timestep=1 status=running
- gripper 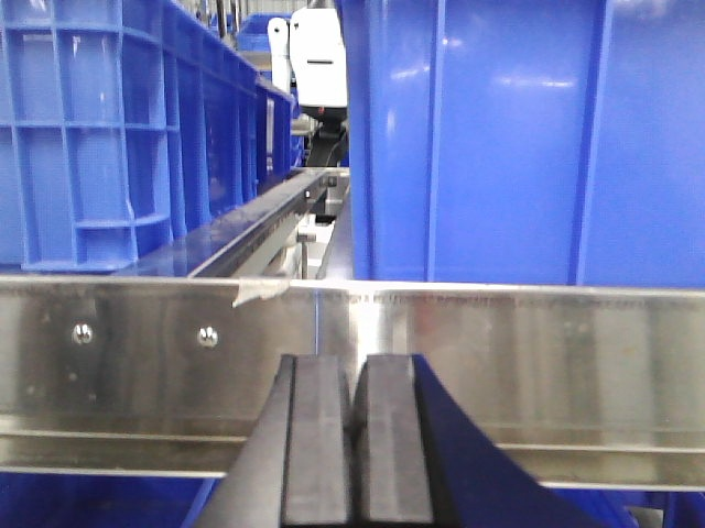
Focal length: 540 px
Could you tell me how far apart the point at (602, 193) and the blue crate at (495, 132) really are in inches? About 2.3 in
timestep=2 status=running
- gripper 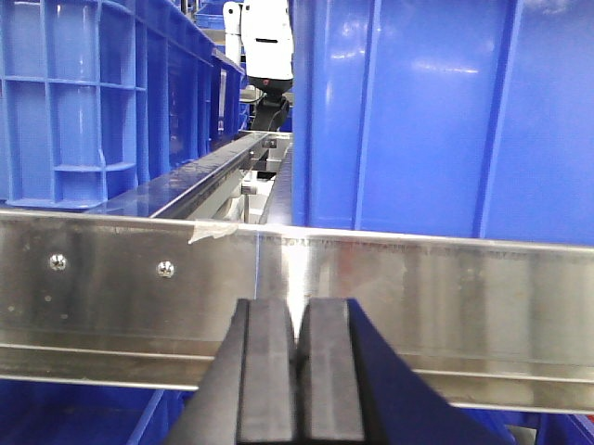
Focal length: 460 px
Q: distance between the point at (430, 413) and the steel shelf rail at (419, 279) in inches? About 6.9 in
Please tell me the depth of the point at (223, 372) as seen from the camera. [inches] About 3.3 in
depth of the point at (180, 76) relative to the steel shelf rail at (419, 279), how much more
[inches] About 9.4 in
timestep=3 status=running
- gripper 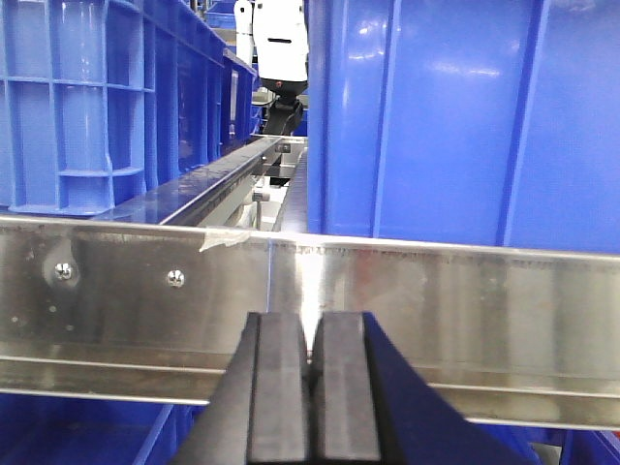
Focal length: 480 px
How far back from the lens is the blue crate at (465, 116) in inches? About 9.8 in
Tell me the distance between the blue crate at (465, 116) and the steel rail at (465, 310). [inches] About 4.0 in
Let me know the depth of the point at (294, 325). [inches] About 4.0 in
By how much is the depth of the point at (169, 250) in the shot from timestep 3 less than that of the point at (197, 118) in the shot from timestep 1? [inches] 6.8 in
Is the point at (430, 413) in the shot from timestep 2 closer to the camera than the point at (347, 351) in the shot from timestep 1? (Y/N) Y
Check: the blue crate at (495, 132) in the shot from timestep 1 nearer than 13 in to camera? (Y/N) Y
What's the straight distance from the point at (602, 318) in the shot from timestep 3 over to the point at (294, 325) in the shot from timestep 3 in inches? About 8.4 in
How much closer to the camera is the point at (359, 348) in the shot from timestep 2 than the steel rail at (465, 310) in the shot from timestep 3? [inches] 6.1 in
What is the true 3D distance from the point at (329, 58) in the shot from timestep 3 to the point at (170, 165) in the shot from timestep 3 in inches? About 8.5 in
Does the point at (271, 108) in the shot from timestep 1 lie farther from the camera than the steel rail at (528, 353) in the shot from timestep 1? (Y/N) Y
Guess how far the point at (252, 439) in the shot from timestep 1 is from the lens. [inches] About 3.3 in
